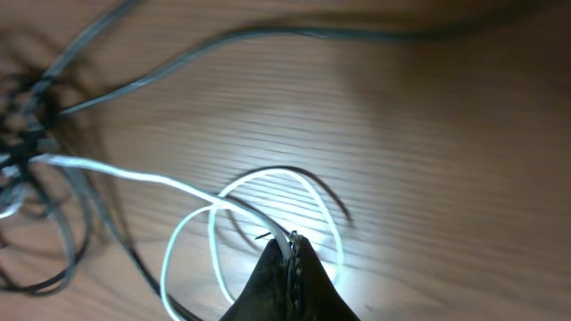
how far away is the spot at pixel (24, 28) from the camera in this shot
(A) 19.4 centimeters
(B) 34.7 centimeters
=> A
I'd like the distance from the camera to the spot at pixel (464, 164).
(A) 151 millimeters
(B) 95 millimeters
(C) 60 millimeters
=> A
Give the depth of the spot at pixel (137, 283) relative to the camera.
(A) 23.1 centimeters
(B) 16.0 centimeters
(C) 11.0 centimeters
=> A
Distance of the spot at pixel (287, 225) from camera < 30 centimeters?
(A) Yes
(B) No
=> A
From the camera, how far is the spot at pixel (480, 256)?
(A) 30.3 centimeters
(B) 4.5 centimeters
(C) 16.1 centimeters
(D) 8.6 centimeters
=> C
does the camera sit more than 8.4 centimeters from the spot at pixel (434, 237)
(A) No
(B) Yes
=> B
